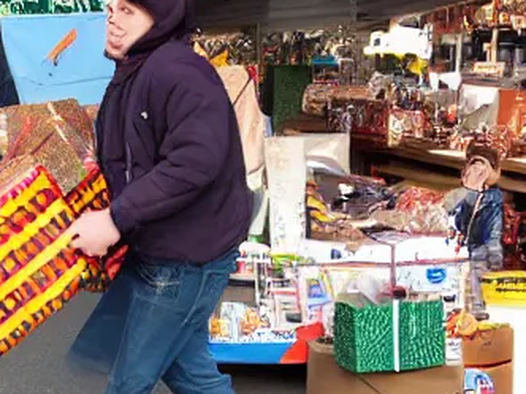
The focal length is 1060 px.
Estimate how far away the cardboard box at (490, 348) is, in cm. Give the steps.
Endpoints: (461, 345), (513, 345)
True size ≈ 21.3 cm
Size in pixels = 513 − 461 = 52 px
Depth = focal length × true size / size in pixels = 1060 × 21.3 / 52 = 434.2 cm
